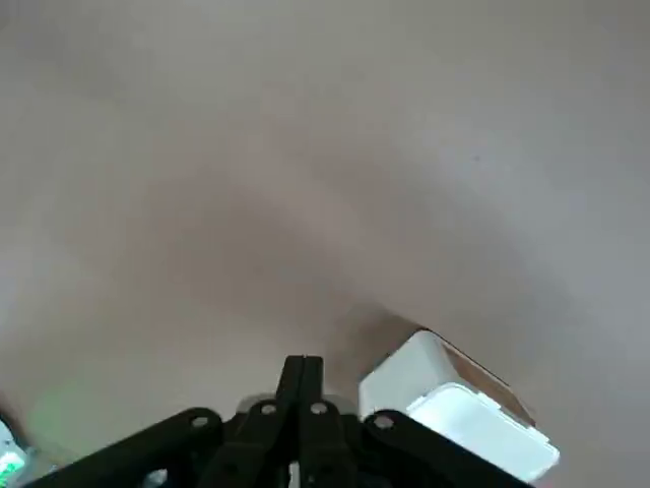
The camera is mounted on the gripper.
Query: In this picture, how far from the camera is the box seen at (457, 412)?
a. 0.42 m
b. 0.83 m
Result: a
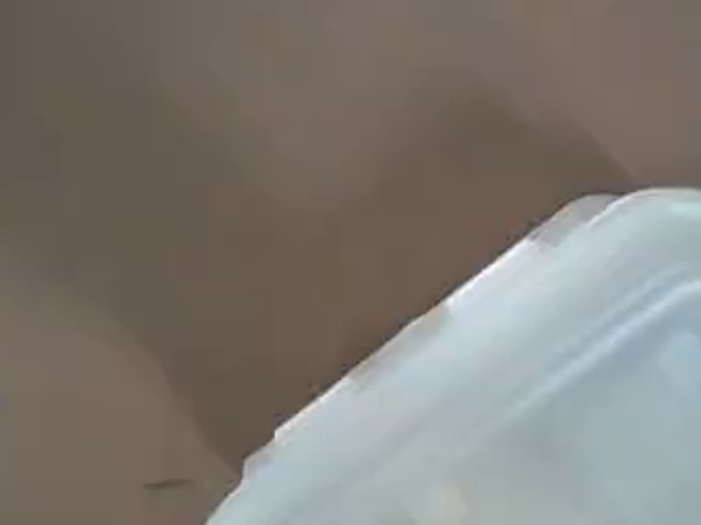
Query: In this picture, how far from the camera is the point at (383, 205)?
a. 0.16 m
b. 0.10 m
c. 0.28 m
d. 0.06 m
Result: c
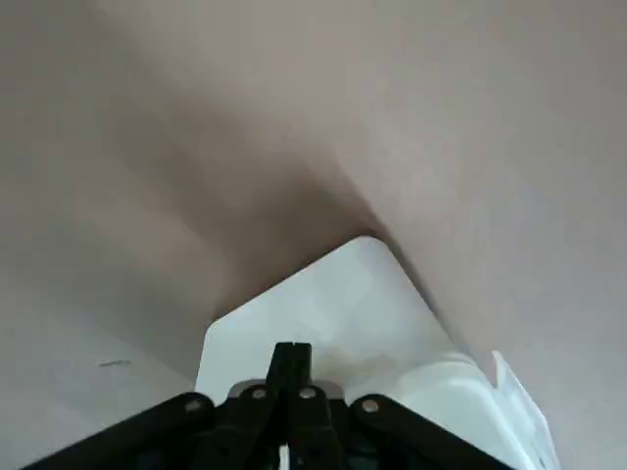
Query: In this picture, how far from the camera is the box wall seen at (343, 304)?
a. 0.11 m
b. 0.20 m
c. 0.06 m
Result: b
